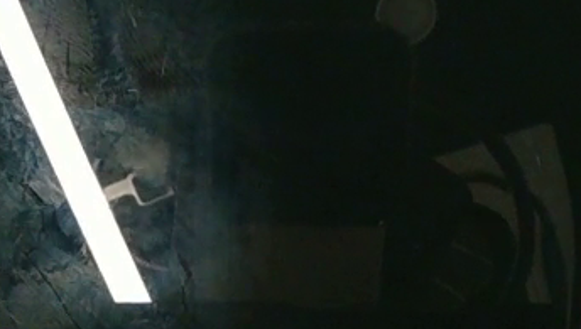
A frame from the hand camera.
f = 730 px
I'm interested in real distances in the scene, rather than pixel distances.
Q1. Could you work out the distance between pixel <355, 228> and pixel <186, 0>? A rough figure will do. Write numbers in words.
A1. three centimetres

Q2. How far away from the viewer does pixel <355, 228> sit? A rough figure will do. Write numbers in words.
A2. eight centimetres

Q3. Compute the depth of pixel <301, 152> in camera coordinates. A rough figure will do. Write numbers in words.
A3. eight centimetres

